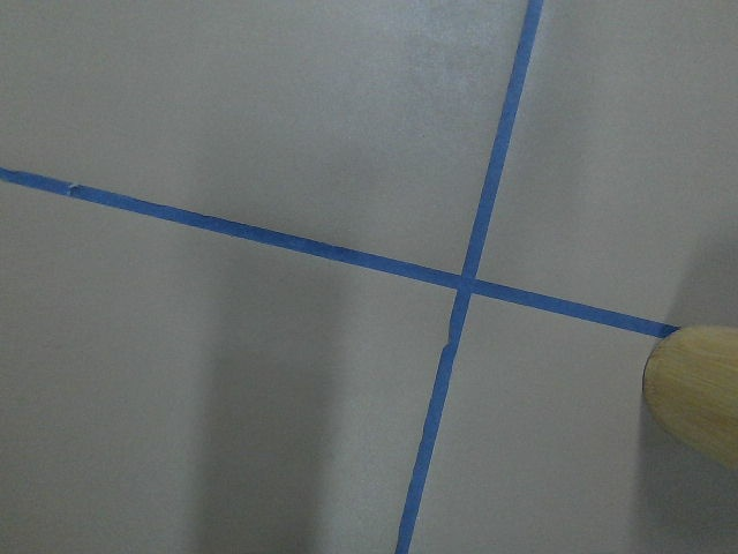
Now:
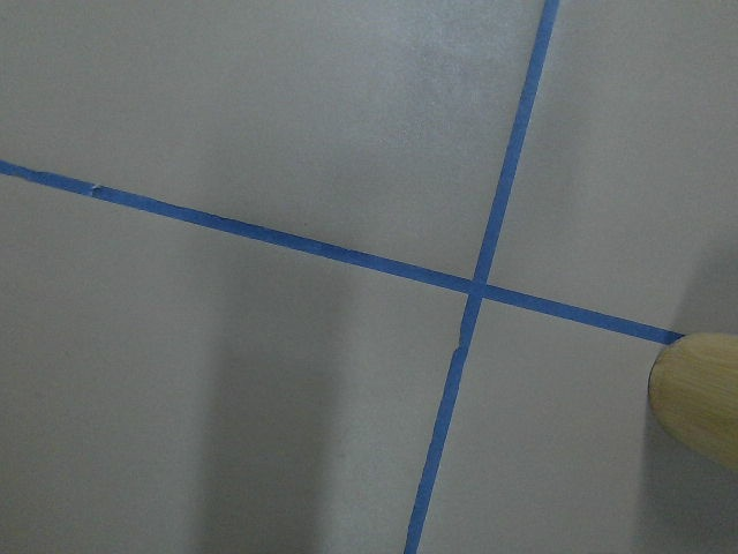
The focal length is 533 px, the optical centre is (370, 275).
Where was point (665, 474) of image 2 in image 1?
[661, 469]
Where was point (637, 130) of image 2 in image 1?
[629, 118]
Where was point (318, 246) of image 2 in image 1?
[303, 243]
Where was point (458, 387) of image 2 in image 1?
[448, 384]
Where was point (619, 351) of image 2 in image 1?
[613, 345]
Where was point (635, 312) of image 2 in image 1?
[629, 305]
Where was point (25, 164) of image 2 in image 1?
[2, 164]
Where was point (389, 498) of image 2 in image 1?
[380, 497]
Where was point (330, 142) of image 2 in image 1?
[313, 136]
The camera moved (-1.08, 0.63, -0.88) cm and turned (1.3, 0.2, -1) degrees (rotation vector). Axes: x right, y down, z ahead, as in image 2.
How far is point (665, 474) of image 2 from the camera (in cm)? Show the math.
Match in image 1: (661, 469)
Lens distortion: small
Without the rotation = (661, 469) rotated by (-1.3, -0.2, 1) degrees = (658, 488)
Shift in y = 488 - 474 = 14 px
Pixels from centre = 488 - 275 = 213 px
Depth = (focal length * move down - pixels from centre * move ahead) / shift = (533 * 0.63 - 213 * (-0.88)) / 14 = (335.79 - (-187.44)) / 14 = 523.23 / 14 = 37.4 cm
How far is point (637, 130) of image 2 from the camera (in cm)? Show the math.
Match in image 1: (629, 118)
Lens distortion: small
Without the rotation = (629, 118) rotated by (-1.3, -0.2, 1) degrees = (628, 136)
Shift in x = 628 - 637 = -9 px, too small to triangulate
Estimated depth ~ 37.5 cm
